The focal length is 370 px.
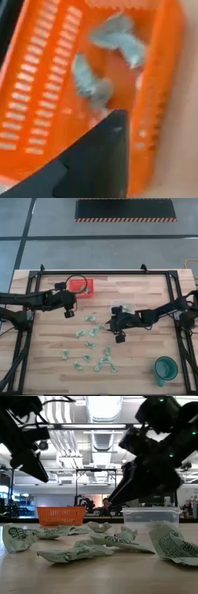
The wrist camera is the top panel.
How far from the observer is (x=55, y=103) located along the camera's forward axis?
291mm

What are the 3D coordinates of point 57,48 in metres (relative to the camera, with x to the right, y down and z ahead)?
(-0.031, -0.039, 0.288)

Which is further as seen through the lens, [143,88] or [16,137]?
[16,137]

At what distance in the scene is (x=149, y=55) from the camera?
20.3cm

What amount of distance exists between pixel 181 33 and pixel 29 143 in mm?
135

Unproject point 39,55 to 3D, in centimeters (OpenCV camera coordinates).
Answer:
(-4.3, -3.2, 27.8)

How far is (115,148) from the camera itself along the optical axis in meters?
0.08

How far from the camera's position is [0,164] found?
26.0 cm

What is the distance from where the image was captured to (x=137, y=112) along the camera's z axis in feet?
0.67

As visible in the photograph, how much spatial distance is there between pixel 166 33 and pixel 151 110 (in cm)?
4.9

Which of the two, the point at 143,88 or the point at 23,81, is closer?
the point at 143,88

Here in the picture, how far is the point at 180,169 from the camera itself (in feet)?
0.78

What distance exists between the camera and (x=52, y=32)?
0.28m

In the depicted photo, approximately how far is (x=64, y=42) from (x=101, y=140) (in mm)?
214

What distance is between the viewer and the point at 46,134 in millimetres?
289

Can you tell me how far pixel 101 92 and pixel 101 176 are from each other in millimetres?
194

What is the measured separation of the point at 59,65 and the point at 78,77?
25mm

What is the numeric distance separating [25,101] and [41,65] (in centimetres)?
2.8

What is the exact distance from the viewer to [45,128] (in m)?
0.29

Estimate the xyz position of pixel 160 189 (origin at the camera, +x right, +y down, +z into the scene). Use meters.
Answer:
(0.040, 0.057, 0.241)
